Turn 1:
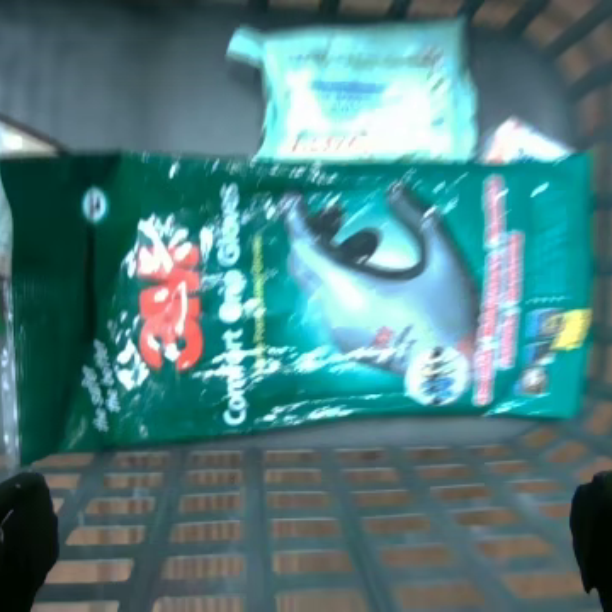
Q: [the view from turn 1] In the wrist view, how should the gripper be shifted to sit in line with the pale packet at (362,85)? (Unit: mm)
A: Right 20mm and up 50mm.
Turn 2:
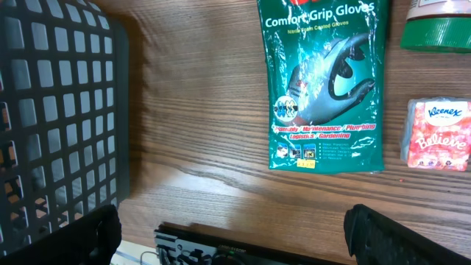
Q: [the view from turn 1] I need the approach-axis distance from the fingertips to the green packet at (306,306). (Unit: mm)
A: 170mm.
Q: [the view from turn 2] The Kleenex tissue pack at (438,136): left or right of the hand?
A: Right.
